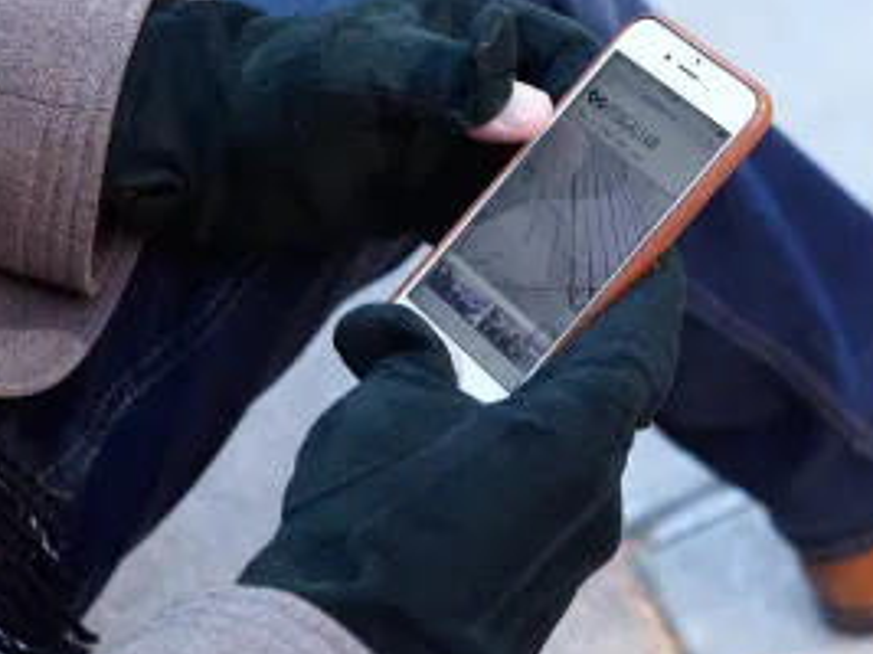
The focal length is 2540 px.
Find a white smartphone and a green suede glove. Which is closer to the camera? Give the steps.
White smartphone: pixel (586, 204), depth ≈ 88.9 cm
Green suede glove: pixel (465, 498), depth ≈ 77.5 cm
Comparison: 77.5 < 88.9
Closer to the camera: green suede glove
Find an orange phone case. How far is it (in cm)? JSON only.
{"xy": [681, 207], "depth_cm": 87.1}
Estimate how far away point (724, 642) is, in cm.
113.8
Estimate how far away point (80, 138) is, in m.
0.869
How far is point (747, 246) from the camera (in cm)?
97.4
